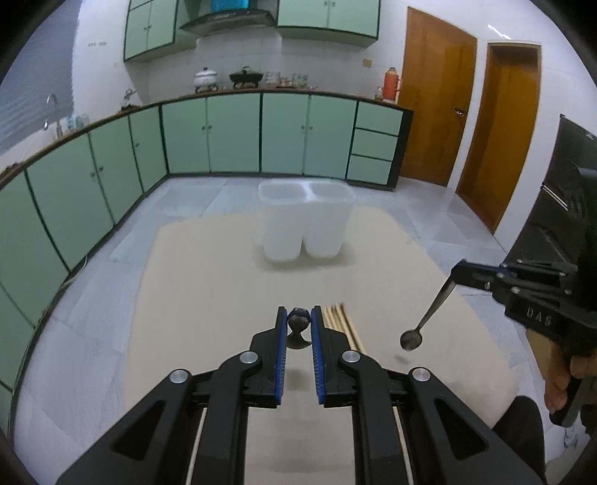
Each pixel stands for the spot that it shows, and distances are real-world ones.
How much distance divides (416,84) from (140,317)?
104.34 inches

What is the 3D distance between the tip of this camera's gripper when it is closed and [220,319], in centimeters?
21.4

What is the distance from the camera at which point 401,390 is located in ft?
0.208

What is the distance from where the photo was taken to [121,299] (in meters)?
0.853

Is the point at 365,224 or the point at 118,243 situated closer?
the point at 365,224

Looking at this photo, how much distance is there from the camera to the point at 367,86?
1709mm

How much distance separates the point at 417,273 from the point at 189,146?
202.9cm

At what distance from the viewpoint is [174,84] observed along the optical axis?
1686 mm

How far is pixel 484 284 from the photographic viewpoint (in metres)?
0.138

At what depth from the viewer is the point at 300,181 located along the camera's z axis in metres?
0.377

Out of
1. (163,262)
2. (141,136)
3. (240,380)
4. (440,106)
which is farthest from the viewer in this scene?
(440,106)

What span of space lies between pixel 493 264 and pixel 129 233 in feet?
8.563

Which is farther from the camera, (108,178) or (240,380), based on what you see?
(108,178)

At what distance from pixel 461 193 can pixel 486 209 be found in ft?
1.566

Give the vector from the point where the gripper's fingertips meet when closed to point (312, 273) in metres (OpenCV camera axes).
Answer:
(0.024, -0.002, 0.257)

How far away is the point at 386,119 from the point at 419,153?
90.8 centimetres

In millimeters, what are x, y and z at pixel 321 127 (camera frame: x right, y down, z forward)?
(184, -986, 1587)

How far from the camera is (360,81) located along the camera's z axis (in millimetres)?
1685

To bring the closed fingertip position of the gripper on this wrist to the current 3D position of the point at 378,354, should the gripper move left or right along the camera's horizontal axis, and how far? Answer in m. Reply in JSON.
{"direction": "right", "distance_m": 0.109}

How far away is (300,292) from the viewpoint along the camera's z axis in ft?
1.162

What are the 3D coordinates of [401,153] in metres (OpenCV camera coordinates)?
(0.866, -0.846, 1.653)

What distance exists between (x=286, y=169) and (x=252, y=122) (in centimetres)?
49.8

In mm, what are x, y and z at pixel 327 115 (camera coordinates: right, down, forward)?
(224, -1059, 1515)

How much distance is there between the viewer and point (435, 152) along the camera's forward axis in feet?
6.765

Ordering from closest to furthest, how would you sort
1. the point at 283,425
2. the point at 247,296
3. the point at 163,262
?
the point at 283,425 → the point at 247,296 → the point at 163,262

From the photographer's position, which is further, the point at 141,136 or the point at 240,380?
the point at 141,136

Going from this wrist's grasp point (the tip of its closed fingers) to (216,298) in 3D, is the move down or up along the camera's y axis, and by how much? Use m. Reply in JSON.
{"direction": "down", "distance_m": 0.033}
